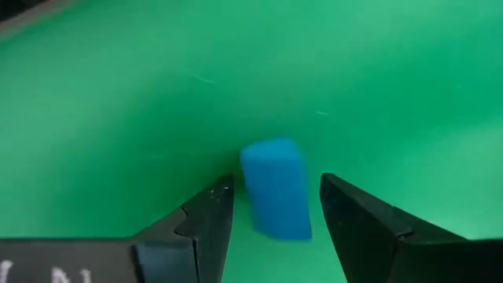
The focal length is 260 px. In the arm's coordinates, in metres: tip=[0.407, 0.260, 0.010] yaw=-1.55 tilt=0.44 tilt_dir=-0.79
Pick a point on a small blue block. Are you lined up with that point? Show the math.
Small blue block: pixel (274, 189)
Where the gripper would land: (277, 188)
Error right in the picture ≈ -0.005 m
Error up in the picture ≈ 0.002 m
Picture right, in the arm's axes = (cos(yaw), sin(yaw)) = (cos(-1.55), sin(-1.55)) = (0.021, -1.000)
Picture up, in the arm's axes = (-sin(yaw), cos(yaw)) = (1.000, 0.021)
Move = error right * picture right + error up * picture up = -0.005 * (0.021, -1.000) + 0.002 * (1.000, 0.021) = (0.002, 0.005) m
New position = tip + move = (0.407, 0.260) + (0.002, 0.005) = (0.409, 0.265) m
Distance to move = sqrt(0.002^2 + 0.005^2) = 0.005 m
Lined up (within 0.02 m)? 0.005 < 0.02, so yes
